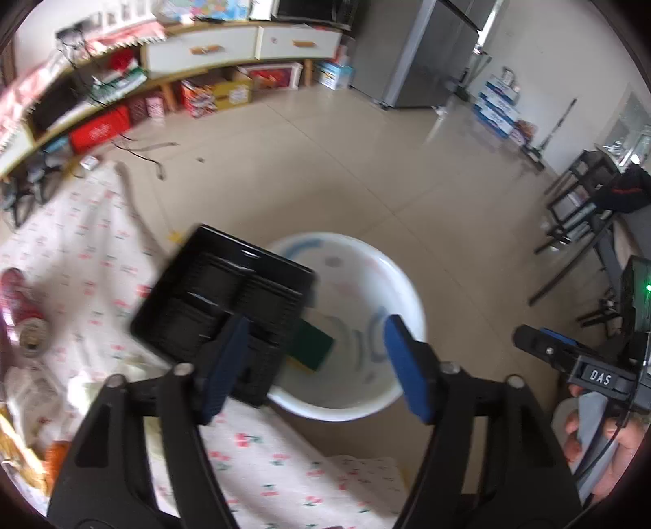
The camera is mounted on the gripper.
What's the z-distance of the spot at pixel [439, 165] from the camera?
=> Approximately 40.1 in.
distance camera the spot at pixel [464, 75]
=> Approximately 83.7 in.
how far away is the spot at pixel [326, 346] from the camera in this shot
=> Approximately 13.4 in.
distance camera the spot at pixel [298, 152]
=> Approximately 32.4 in.
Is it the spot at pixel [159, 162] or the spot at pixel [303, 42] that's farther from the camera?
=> The spot at pixel [303, 42].
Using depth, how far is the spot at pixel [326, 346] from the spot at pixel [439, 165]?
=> Approximately 41.1 in.
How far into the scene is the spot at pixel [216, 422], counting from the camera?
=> Approximately 5.7 in.
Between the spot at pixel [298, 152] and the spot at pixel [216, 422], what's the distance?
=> Approximately 32.8 in.
